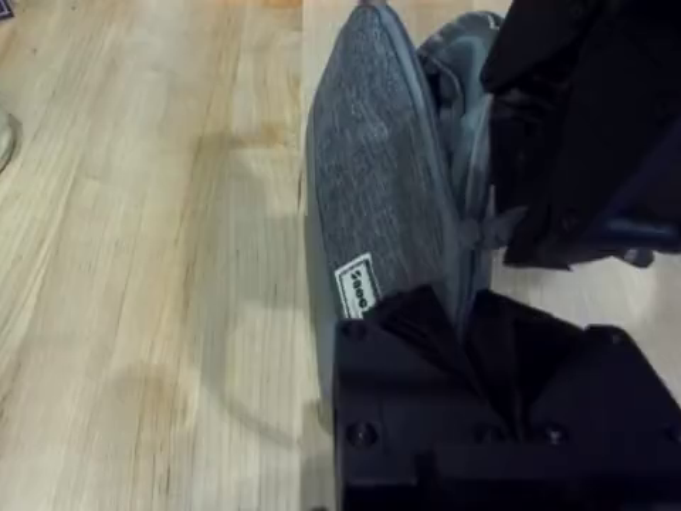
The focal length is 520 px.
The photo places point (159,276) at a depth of 280 millimeters.
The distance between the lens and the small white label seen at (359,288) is 229 millimeters.
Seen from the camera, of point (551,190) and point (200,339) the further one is point (200,339).
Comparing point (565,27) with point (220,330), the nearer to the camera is point (565,27).
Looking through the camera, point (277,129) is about 341 millimeters away.
